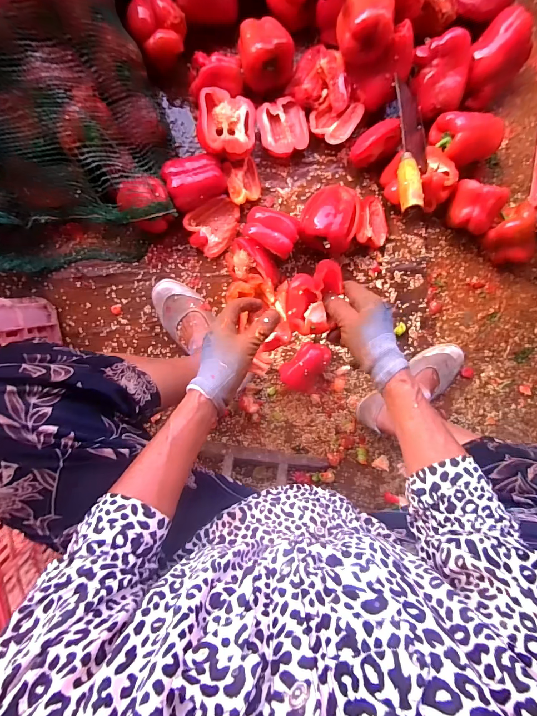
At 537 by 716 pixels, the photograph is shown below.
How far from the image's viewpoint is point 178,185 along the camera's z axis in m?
0.579

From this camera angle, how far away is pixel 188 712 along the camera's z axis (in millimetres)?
183

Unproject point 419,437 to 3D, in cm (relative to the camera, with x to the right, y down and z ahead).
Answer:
(16.8, 8.9, 38.4)

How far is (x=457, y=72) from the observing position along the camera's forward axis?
57.9 centimetres

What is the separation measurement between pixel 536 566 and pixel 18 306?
73.2 centimetres

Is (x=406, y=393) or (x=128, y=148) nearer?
(x=406, y=393)

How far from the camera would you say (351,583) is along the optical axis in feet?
0.827

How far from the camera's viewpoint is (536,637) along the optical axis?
0.224 metres

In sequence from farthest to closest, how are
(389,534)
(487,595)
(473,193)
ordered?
1. (473,193)
2. (389,534)
3. (487,595)

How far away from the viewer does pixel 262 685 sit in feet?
0.625

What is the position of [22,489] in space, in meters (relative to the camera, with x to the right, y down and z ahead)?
(-0.219, 0.117, 0.308)

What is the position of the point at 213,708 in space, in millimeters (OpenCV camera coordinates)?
(-26, 169, 167)

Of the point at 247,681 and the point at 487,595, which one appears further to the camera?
the point at 487,595

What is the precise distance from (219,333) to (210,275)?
287 millimetres

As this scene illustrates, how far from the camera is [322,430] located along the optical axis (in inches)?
28.27

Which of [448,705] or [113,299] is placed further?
[113,299]

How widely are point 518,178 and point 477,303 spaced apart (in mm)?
248

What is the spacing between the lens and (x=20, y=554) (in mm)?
496

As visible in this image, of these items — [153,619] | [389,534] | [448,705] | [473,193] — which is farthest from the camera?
[473,193]

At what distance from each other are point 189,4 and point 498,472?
2.795 ft

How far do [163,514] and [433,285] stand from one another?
62.5cm

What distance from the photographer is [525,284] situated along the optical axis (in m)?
0.705

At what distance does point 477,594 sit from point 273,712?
0.198 m
